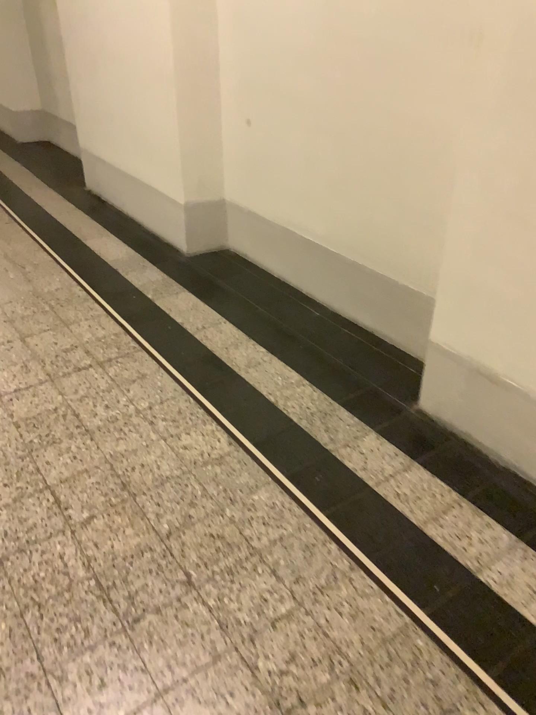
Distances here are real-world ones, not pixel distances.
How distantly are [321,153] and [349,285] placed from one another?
0.60 meters

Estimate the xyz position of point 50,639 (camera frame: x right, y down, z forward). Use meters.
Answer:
(-0.54, 0.72, 1.47)

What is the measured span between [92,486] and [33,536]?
9.3 inches

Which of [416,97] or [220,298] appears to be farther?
[220,298]

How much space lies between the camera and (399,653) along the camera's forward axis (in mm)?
1426

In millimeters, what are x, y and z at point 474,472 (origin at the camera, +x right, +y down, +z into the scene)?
(687, 404, 1966)

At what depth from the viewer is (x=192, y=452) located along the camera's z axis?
81.1 inches

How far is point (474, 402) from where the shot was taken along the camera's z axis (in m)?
2.00

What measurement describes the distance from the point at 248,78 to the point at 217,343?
1.37 metres

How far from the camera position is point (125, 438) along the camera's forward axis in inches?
83.7

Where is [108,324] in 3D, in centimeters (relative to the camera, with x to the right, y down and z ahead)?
(-76, -12, 284)

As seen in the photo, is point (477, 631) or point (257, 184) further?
point (257, 184)

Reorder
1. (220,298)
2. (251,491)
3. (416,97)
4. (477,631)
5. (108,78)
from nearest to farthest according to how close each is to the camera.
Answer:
(477,631) → (251,491) → (416,97) → (220,298) → (108,78)

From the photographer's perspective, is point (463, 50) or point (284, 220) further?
point (284, 220)

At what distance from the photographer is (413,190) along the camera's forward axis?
229 cm

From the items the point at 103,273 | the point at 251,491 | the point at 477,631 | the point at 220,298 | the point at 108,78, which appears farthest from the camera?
the point at 108,78

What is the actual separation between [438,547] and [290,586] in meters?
0.45

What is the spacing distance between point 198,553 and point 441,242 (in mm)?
1392

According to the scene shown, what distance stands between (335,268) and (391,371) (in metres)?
0.64

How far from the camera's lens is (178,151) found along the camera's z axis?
10.5ft

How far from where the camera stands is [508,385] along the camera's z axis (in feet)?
6.09

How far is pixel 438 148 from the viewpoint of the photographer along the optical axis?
2131 mm

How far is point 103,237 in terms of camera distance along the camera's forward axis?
381cm
